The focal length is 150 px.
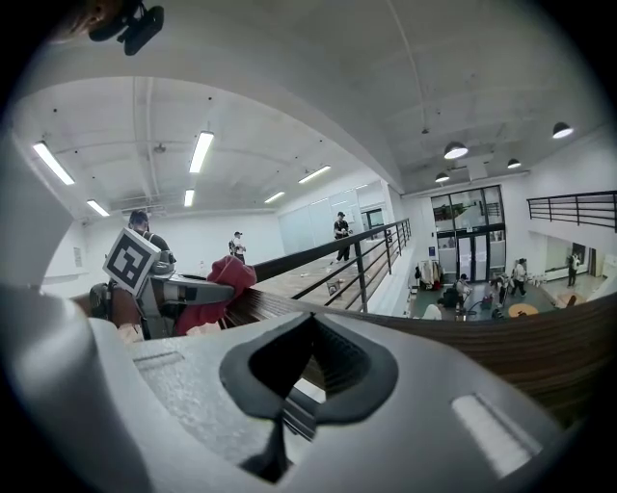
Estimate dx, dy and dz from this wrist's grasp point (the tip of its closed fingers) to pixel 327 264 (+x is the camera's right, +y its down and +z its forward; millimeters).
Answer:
(425, 691, 4483)

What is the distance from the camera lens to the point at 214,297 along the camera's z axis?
17.8 cm

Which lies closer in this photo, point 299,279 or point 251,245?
point 299,279

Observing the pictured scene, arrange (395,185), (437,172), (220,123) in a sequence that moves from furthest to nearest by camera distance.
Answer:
(437,172) → (395,185) → (220,123)

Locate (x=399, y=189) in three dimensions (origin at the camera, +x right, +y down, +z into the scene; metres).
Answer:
(3.106, -1.897, 4.683)

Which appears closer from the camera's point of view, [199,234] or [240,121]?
[240,121]

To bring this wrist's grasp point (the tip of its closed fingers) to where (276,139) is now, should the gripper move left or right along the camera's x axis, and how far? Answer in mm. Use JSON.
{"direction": "left", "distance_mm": 943}

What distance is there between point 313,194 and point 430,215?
5246 millimetres

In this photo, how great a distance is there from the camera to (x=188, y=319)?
0.160 meters

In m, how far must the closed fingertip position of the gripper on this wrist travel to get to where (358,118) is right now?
2.593

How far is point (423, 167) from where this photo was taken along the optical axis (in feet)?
16.603

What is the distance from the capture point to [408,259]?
2896 mm

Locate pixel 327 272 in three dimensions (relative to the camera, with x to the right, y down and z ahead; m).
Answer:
(0.333, 0.815, 3.640)

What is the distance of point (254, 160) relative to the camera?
149.45 inches

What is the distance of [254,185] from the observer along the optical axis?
5477 mm

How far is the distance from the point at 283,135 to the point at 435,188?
20.604 ft

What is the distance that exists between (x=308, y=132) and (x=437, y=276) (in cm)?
743.2

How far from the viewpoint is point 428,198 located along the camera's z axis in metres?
5.338

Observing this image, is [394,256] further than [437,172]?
No

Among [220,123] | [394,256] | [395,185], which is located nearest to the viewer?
[220,123]

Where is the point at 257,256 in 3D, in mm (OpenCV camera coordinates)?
(-2567, 705, 6323)

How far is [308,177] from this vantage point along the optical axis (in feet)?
13.579

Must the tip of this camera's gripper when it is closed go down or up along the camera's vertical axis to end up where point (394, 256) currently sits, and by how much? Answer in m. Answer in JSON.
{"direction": "down", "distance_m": 0.310}

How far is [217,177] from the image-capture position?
4.079 meters

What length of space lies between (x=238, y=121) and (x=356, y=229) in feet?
14.051

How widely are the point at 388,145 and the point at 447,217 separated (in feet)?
14.264

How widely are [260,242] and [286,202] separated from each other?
86.31 inches
